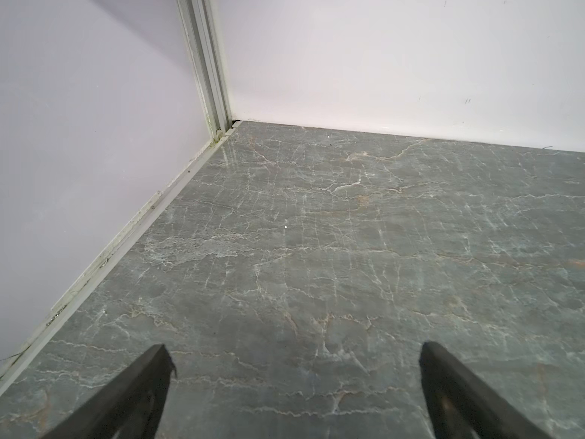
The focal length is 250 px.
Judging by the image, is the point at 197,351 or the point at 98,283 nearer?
the point at 197,351

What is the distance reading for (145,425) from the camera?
0.083 meters

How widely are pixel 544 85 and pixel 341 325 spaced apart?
39.8 centimetres

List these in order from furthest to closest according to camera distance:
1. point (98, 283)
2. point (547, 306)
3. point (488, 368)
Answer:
1. point (98, 283)
2. point (547, 306)
3. point (488, 368)

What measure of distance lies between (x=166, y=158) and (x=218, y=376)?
0.300 meters

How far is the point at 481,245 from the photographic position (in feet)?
0.793

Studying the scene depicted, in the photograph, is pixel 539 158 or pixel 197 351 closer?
pixel 197 351

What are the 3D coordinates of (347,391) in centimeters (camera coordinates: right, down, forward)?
(3.6, 10.4, 16.7)

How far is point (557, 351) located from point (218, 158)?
0.386 meters

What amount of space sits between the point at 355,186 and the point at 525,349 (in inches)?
7.80

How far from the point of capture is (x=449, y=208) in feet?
0.908

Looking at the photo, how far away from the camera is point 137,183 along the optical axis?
1.081 feet

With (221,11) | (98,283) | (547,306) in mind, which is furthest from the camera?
(221,11)

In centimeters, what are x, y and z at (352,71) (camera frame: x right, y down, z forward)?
(9.0, -20.6, 37.5)

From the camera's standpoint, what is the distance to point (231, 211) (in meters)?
0.289

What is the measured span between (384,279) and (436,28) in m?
0.315

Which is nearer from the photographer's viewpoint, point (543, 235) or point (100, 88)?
point (543, 235)

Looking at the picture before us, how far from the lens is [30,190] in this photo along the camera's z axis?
22.6 cm

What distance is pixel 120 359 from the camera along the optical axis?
18.5cm

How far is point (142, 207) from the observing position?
0.341 m

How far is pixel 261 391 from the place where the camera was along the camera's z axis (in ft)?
0.555

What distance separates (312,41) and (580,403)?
42.9 centimetres

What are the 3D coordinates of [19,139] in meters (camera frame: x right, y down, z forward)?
(-0.235, -0.064, 0.213)
